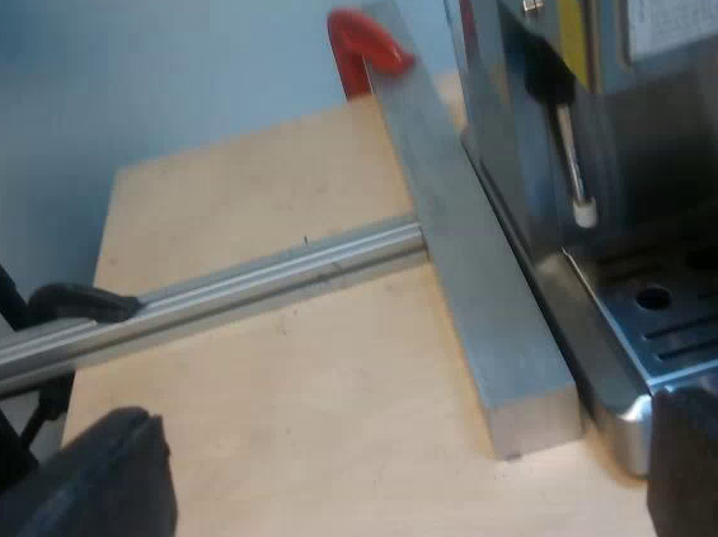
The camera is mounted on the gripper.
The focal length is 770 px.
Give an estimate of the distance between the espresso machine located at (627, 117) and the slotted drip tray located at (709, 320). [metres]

About 0.118 metres

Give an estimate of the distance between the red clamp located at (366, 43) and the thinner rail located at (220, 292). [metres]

About 0.290 metres

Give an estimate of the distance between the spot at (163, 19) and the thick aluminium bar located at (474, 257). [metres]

About 0.539 metres

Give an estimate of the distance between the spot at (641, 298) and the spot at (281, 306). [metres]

About 0.264 metres

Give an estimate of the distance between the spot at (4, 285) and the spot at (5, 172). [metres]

About 0.245 metres

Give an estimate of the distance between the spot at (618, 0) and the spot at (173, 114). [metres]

About 0.736 metres

